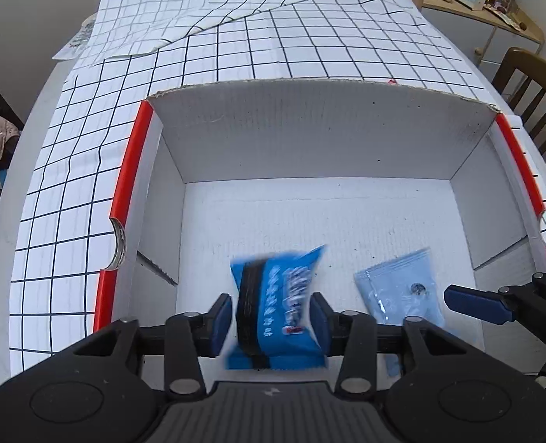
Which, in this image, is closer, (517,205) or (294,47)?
(517,205)

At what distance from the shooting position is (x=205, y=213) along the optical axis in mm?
258

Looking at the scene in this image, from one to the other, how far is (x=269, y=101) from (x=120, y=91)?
11.13 inches

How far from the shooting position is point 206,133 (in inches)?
8.43

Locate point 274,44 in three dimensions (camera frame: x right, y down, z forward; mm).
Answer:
(2, -268, 381)

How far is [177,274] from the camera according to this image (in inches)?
9.07

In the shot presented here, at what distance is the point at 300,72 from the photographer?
34.7cm

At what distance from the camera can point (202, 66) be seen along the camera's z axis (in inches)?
14.11

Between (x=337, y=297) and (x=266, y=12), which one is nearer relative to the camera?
(x=337, y=297)

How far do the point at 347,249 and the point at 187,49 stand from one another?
376 mm

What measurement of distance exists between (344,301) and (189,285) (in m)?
0.127

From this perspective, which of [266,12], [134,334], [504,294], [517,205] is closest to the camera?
[134,334]

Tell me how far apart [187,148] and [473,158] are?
0.259 m

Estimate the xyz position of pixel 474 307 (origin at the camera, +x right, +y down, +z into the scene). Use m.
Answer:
(0.127, 0.053, 0.145)

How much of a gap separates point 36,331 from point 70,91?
1.186 ft

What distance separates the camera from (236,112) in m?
0.199

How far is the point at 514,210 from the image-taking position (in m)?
0.170

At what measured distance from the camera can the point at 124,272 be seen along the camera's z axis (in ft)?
0.459

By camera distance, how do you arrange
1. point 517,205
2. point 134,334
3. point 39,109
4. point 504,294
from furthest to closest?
point 39,109
point 517,205
point 504,294
point 134,334

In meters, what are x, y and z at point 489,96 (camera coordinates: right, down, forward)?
(0.351, -0.206, 0.343)

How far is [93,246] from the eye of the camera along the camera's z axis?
24.6 cm

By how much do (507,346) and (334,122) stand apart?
0.235 meters

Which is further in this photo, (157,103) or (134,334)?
(157,103)
